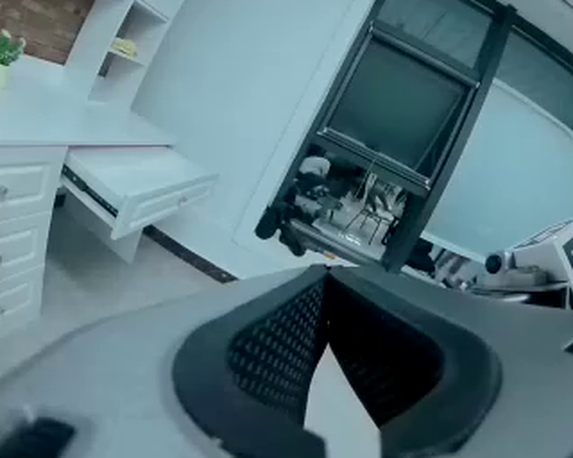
The photo places point (530,127) at a depth of 1.46 meters.
Relative to the camera, point (219,204) sits at a depth of 1.63 meters.
Out of point (550,15) and point (384,310), the one further from the camera is point (550,15).
From point (509,58) to point (530,127) it is 0.58 meters.
The range from the camera to point (335,229) is 2.04 meters.
Point (178,201) sits 0.99 meters from the camera.
The scene depth at point (509,58) is 1.33 meters.
